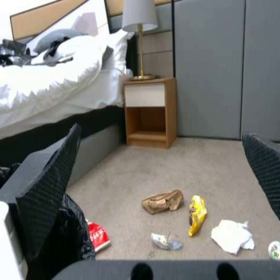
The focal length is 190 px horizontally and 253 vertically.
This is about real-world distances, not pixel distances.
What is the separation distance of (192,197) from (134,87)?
86.9cm

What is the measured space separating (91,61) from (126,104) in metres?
0.433

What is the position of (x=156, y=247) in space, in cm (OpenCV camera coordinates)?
(6.0, 29.9, 70.1)

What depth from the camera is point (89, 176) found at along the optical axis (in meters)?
1.256

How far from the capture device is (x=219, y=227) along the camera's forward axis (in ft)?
2.399

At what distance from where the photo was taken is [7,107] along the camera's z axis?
31.53 inches

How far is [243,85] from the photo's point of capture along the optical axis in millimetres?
1499

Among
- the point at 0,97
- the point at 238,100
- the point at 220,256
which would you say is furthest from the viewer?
the point at 238,100

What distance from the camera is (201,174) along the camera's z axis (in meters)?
1.149

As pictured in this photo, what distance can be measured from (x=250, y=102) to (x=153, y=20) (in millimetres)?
934

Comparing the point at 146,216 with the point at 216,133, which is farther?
the point at 216,133

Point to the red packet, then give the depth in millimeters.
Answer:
(98, 236), 715 millimeters

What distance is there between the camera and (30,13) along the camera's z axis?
84.24 inches

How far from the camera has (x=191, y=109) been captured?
171.8cm

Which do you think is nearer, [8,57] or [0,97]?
[0,97]

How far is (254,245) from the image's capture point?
2.138 ft

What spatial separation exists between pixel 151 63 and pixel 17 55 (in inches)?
46.79

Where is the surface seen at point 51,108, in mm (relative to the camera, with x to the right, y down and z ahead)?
(-458, -121, 1001)
